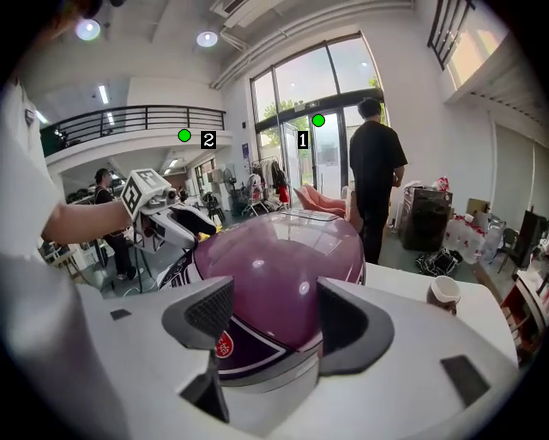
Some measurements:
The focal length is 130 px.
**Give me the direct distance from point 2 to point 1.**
12.3 ft.

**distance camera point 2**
9.9 ft.

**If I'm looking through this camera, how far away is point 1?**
8.6 ft.

